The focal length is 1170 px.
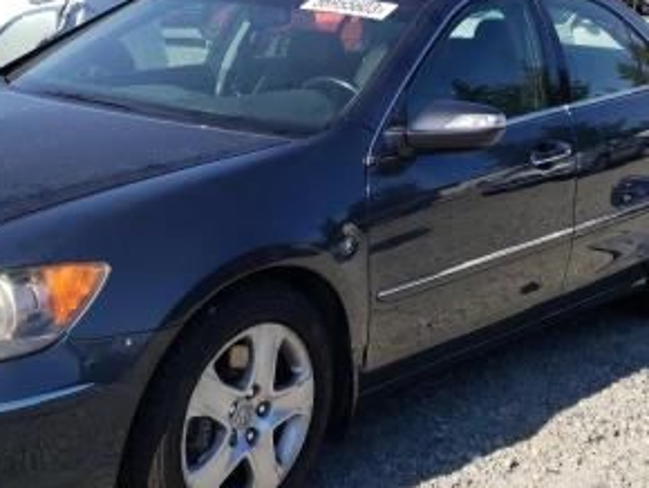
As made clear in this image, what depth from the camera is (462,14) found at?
4.06 meters

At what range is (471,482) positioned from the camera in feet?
12.3

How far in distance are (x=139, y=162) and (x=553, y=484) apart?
168 cm

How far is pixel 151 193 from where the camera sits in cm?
298

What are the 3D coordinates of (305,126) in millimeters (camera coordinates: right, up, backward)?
(-58, 354, -3522)

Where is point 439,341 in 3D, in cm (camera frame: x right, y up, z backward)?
(38, -32, -389)

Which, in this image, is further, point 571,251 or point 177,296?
point 571,251

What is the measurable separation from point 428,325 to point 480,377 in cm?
93

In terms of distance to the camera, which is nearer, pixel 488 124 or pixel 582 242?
pixel 488 124

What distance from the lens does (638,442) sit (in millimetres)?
4154

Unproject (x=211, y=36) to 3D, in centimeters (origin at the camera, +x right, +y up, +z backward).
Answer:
(-40, 73, -411)

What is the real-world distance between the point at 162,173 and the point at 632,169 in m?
2.42

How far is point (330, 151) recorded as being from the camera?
3415 millimetres

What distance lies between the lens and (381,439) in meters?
4.00

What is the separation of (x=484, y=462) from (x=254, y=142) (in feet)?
4.37

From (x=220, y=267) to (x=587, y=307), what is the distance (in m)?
2.26

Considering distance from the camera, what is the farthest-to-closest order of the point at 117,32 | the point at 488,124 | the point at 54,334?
the point at 117,32, the point at 488,124, the point at 54,334

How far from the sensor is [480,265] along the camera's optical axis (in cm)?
397

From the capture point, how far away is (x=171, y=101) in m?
3.80

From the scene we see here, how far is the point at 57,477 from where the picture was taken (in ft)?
9.00

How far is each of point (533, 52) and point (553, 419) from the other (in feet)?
4.45

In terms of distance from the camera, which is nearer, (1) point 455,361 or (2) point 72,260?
(2) point 72,260

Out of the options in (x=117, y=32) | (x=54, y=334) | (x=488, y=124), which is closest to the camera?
(x=54, y=334)
